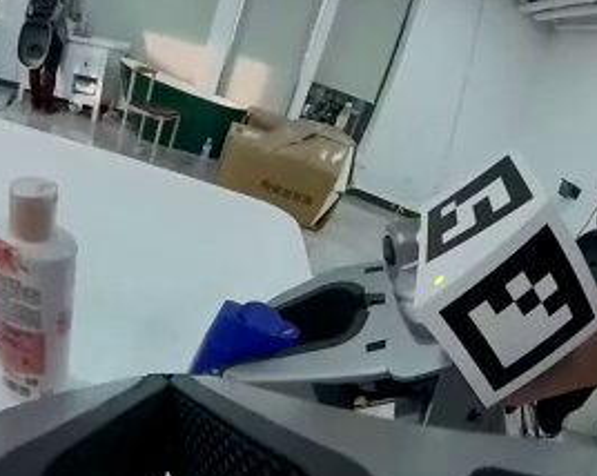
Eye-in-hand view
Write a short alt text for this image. Gripper camera view of a white table
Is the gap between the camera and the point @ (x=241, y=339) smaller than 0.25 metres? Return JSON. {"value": true}
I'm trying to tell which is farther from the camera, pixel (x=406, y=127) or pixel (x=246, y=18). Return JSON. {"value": "pixel (x=406, y=127)"}
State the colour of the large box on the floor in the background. The large box on the floor is brown.
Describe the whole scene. A gripper with a marker cube is seen close up beside a white table, with a bottle on the left and a blue object near the gripper. Behind the table are a large cardboard box, a chair and a small white cabinet in a bright room. A person is partly visible at the top left.
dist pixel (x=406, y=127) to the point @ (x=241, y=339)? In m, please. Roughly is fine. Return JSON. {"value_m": 3.8}
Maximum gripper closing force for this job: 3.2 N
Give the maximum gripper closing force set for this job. 3.2 N
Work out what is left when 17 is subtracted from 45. Subtracting 17 from 45 leaves 28.
